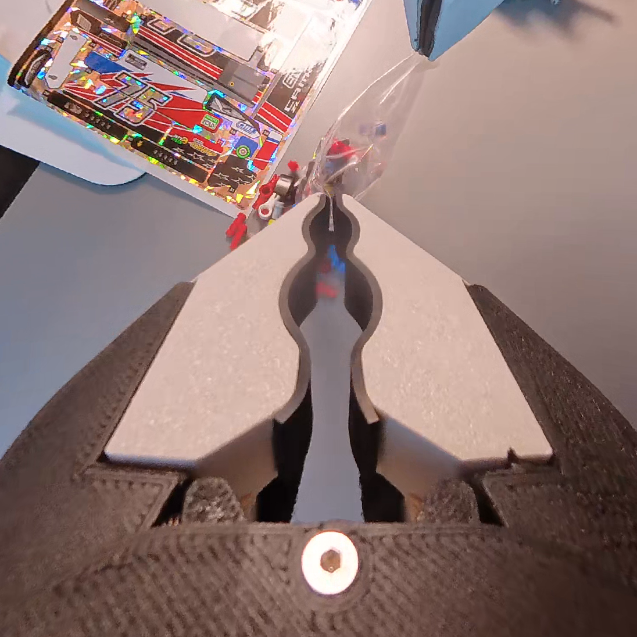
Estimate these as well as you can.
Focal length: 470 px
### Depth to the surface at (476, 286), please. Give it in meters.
0.095 m

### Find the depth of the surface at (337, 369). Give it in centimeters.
26.3 cm

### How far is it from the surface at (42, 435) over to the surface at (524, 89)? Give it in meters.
0.300 m

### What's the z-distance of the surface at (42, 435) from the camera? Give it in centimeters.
7.2 cm

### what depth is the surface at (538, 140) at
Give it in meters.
0.263 m

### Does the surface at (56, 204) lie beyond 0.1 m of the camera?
Yes

